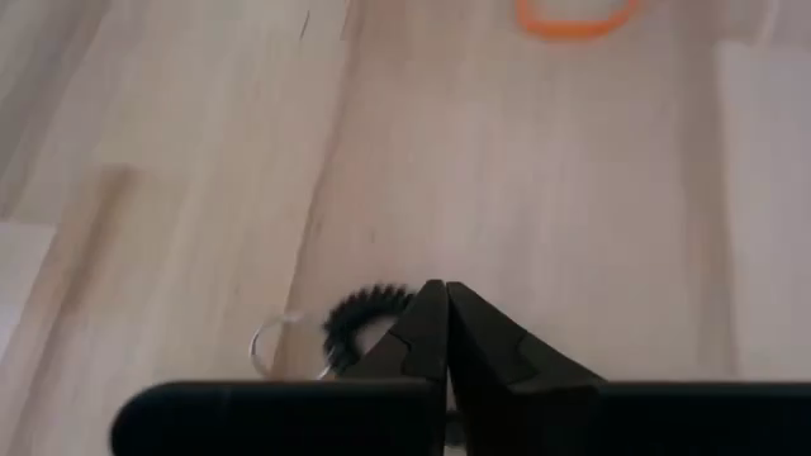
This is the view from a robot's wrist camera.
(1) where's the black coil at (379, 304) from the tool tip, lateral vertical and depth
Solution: left: 19 mm, down: 9 mm and forward: 15 mm
